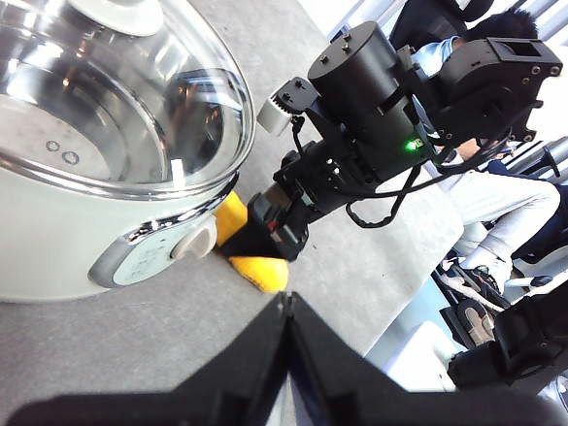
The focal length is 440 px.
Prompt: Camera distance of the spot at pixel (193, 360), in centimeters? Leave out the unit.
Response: 34.0

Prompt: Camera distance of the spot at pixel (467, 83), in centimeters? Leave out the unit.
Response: 29.8

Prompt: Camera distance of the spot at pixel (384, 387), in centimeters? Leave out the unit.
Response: 7.7

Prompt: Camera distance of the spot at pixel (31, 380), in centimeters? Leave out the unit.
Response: 26.6

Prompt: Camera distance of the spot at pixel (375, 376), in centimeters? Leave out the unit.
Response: 8.2

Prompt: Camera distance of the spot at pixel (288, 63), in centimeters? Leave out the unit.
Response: 77.7

